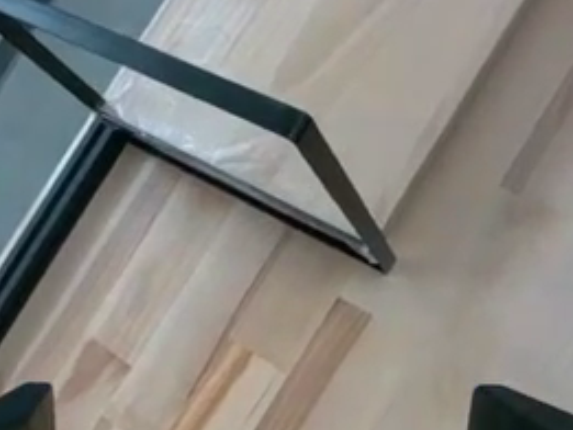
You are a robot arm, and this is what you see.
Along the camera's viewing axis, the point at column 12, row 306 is 457 mm out.
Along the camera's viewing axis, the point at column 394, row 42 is 403 mm out.
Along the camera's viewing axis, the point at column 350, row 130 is 391 mm out.
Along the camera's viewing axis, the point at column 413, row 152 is 376 mm out.
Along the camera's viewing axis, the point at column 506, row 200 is 401 mm out.
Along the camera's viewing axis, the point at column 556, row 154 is 403 mm out.
